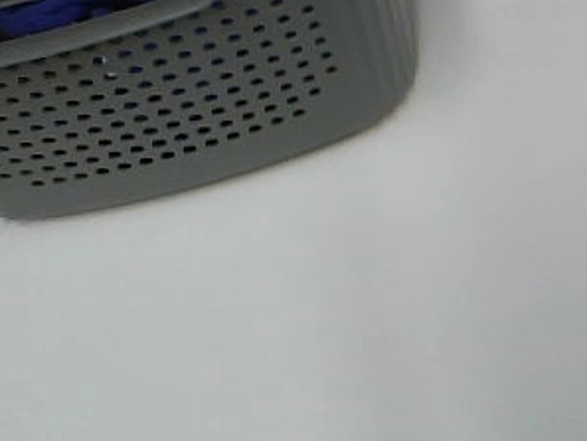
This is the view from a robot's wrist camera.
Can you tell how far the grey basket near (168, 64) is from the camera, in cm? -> 38.0 centimetres.
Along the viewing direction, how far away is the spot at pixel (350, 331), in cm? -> 41.1 centimetres.
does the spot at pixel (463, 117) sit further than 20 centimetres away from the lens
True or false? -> True.
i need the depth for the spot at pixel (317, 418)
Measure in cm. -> 39.8 centimetres.
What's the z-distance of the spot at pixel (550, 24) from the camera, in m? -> 0.457 metres.
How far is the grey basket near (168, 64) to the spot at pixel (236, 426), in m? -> 0.148 metres.
